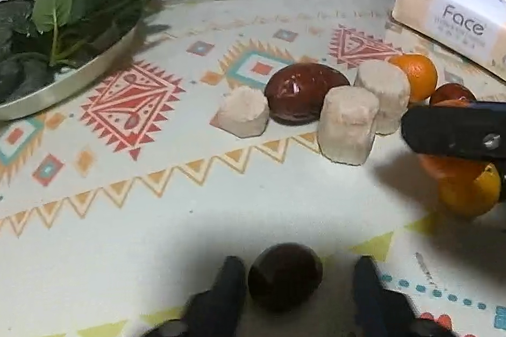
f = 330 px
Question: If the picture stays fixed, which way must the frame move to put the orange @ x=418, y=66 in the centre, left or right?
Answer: Right.

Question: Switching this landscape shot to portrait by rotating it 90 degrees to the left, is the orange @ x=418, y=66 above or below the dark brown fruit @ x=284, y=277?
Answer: Above.

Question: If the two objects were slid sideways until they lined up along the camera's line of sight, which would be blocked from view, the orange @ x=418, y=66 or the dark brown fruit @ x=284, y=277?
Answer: The orange.

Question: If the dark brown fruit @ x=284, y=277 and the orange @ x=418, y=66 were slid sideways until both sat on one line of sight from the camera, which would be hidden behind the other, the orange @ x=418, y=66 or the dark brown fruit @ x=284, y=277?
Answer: The orange.

